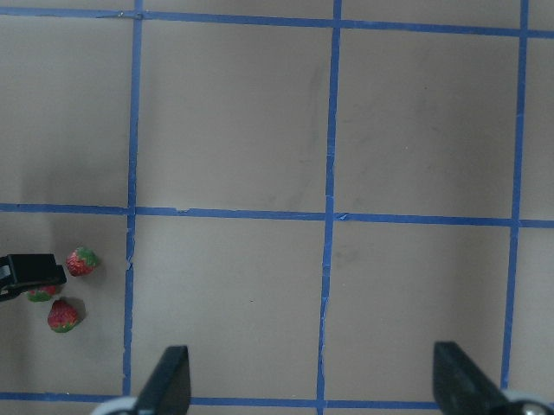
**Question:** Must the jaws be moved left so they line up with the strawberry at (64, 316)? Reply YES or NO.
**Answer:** YES

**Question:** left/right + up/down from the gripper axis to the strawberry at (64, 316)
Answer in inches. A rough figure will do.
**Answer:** 11 left, 4 down

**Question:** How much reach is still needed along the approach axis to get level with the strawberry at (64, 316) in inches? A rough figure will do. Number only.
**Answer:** 12

